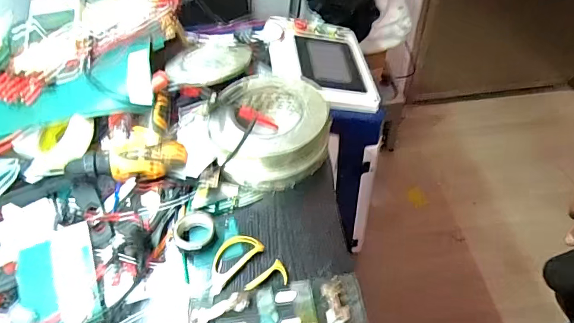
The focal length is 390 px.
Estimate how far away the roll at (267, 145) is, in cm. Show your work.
Endpoints: (207, 126), (331, 126)
True size: about 20.7 cm
Size in the image = 331 - 207 = 124 px
Distance = focal length * true size / size in the image = 390 * 20.7 / 124 = 65.1 cm
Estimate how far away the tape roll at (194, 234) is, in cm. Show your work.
Endpoints: (173, 232), (215, 232)
True size: about 6.0 cm
Size in the image = 215 - 173 = 42 px
Distance = focal length * true size / size in the image = 390 * 6.0 / 42 = 55.7 cm
